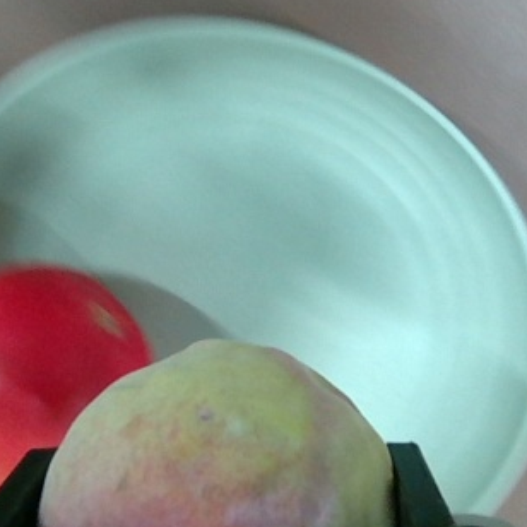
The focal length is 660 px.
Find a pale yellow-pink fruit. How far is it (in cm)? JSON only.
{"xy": [219, 490], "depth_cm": 11.2}
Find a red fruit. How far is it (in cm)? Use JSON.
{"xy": [29, 343], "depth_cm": 20.1}
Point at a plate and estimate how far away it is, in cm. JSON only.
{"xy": [260, 190], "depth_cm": 23.2}
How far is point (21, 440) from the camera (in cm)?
19.9
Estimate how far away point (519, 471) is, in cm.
25.4
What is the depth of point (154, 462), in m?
0.114
